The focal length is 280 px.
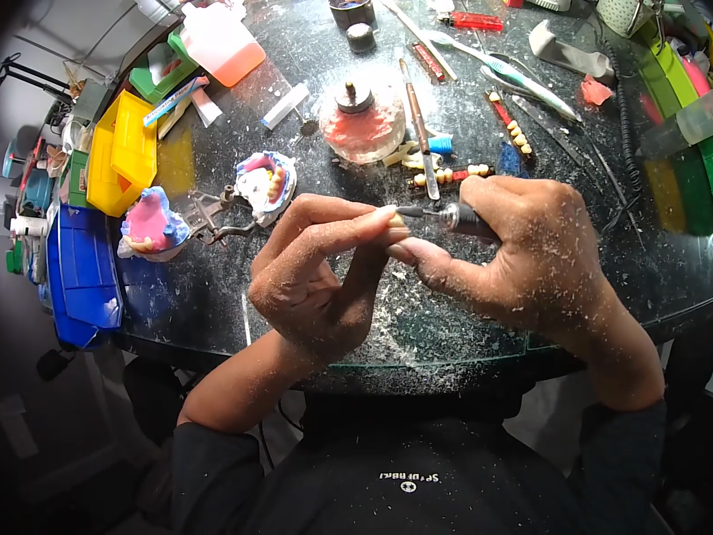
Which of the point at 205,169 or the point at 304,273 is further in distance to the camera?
the point at 205,169

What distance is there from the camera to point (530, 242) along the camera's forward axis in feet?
0.359

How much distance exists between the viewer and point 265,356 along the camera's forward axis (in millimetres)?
198

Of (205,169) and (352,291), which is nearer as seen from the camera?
(352,291)

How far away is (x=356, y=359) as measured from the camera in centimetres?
25.0

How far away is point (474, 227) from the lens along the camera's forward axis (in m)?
0.135

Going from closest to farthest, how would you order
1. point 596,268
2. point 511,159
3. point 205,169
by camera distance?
point 596,268 < point 511,159 < point 205,169

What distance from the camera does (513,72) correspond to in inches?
7.54

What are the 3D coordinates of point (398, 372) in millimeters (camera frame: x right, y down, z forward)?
(38, 99, 244)

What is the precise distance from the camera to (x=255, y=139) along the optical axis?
0.268 meters

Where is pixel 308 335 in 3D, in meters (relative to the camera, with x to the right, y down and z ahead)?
(-0.027, 0.038, 0.149)

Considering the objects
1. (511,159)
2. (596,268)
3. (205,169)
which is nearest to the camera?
(596,268)

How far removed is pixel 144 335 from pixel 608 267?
610 millimetres

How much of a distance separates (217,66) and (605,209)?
0.469m

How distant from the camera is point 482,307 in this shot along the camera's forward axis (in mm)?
131

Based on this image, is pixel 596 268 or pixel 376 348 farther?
pixel 376 348

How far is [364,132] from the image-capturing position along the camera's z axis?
0.197 metres

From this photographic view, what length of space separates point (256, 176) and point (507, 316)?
24.5 centimetres

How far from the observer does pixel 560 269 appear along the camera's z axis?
10.8 centimetres

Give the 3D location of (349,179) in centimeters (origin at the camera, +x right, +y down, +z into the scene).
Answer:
(-0.7, -8.2, 24.7)

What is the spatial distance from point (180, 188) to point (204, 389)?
0.245 metres

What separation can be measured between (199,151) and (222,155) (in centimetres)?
4.3

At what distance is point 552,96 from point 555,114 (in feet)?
0.097
